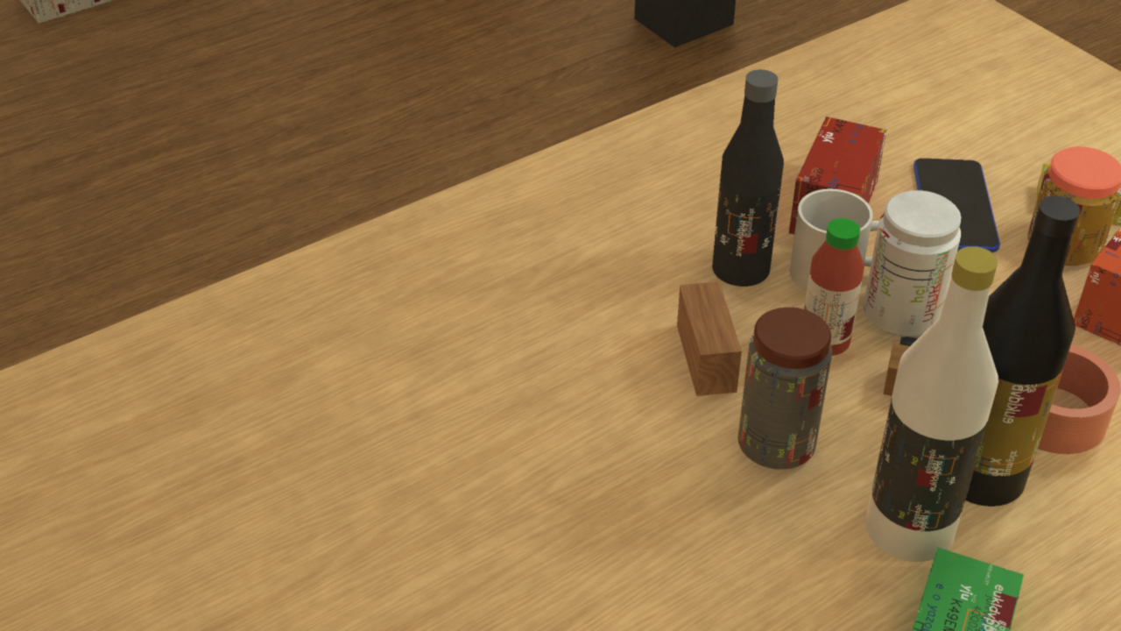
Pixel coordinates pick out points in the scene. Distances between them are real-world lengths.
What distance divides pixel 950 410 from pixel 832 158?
488 mm

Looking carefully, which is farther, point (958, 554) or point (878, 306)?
point (878, 306)

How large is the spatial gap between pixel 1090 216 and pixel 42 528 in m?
1.04

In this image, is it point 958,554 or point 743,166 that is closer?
point 958,554

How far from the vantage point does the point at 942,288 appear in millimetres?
1415

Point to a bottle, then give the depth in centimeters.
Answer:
(936, 421), 113.4 centimeters

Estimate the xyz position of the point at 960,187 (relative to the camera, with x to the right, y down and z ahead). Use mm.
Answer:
(438, -139, 1616)

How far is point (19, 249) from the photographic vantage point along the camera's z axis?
103.44 inches

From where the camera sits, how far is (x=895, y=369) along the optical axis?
136.8 cm

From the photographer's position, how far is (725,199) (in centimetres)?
144.8

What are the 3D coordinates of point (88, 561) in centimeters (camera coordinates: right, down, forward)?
(-39.8, 20.7, 124.5)

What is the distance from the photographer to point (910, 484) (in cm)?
118.8

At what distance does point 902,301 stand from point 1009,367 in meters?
0.24

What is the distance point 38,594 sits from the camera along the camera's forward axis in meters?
1.22

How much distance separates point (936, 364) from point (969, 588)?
20.3cm

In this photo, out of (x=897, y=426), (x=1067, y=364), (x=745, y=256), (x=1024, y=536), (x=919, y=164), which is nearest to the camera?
(x=897, y=426)

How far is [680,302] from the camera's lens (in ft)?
4.71

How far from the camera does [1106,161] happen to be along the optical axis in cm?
149.2
